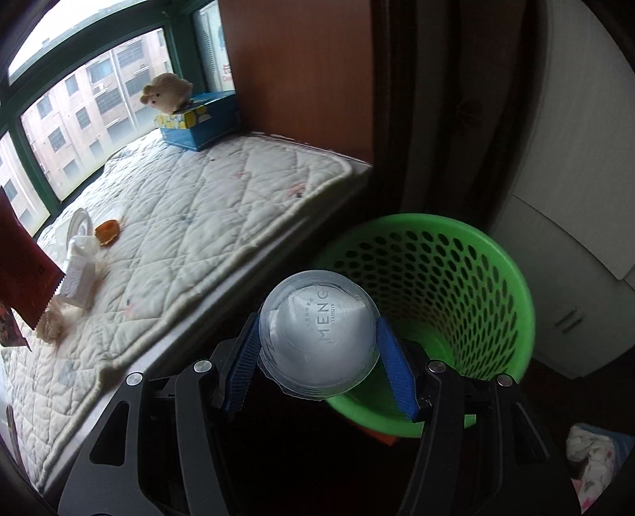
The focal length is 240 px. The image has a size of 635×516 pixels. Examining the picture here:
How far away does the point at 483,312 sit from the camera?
28.0cm

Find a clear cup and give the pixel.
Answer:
(317, 337)

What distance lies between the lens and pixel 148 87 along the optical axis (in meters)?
0.284

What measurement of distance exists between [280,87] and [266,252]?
26.5 centimetres

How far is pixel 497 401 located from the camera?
51 mm

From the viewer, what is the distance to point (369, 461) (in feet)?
1.059

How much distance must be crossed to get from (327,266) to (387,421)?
0.194 metres

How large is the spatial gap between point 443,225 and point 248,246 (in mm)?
247

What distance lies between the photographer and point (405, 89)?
245 mm

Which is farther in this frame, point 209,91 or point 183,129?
point 209,91

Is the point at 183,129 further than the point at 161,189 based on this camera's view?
Yes

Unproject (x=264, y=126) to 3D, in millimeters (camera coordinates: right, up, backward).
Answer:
(-102, 239, -398)

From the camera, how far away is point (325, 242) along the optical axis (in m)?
0.306

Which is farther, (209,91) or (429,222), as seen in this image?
(209,91)

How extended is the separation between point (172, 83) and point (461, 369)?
2.379 feet

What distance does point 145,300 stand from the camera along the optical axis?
19.9 centimetres

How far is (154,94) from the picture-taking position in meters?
0.304

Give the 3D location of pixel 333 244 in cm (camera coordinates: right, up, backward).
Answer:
(1.7, 1.5, -30.7)
